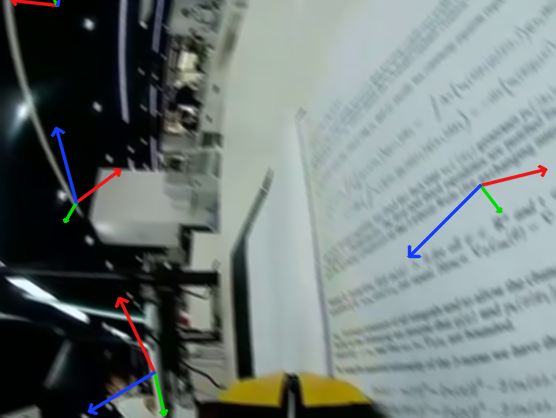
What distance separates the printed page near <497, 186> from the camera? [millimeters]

48

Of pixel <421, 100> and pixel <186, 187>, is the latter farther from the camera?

Yes

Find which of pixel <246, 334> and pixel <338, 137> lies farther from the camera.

pixel <246, 334>

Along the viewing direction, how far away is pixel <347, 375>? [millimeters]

91

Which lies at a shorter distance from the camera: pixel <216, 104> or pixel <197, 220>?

pixel <216, 104>

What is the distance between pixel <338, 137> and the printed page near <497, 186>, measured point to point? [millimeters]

77

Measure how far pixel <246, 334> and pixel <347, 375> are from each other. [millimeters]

229

